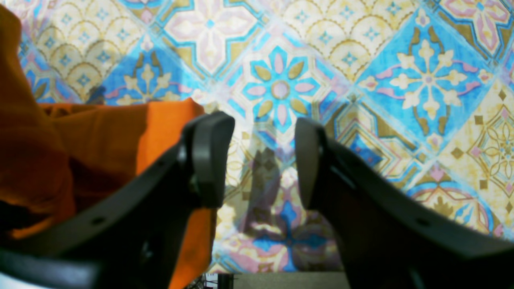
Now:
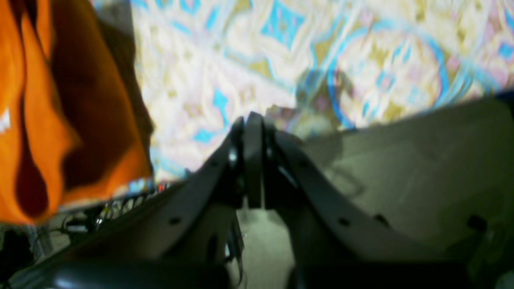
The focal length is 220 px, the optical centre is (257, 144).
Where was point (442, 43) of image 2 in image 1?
[499, 212]
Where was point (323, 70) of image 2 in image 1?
hidden
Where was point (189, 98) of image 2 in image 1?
[261, 204]
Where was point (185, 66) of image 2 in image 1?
[264, 175]
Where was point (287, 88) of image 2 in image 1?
hidden
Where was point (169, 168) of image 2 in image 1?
[226, 263]
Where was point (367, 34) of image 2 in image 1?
[433, 189]
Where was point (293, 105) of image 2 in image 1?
hidden
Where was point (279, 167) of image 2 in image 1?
on the gripper
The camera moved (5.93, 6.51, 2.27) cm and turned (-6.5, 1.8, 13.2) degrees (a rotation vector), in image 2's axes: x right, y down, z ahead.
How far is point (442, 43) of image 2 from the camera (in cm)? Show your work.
In image 1: (499, 212)
Lens distortion: too large to triangulate
Depth by eye ≈ 16.3 cm
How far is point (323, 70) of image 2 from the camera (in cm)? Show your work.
In image 1: hidden, so can't triangulate
Depth by eye ≈ 16.6 cm
